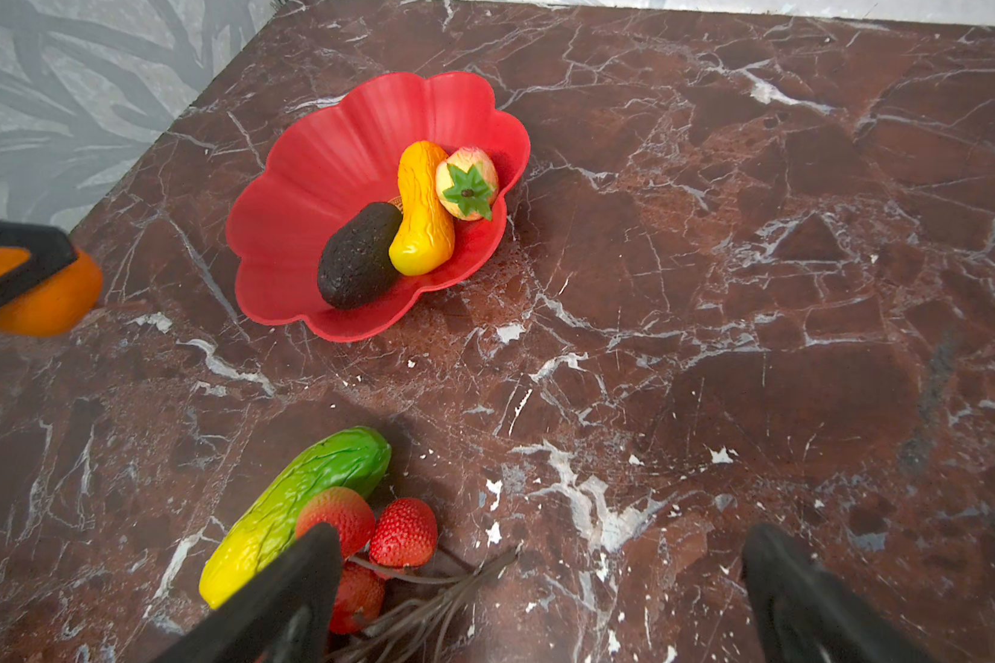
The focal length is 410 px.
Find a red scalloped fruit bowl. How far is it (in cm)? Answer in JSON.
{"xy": [333, 161], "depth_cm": 38.9}
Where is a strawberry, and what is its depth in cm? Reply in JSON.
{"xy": [405, 530], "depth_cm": 22.6}
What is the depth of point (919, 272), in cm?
26.4
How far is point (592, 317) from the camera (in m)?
0.296
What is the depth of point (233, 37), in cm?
62.7
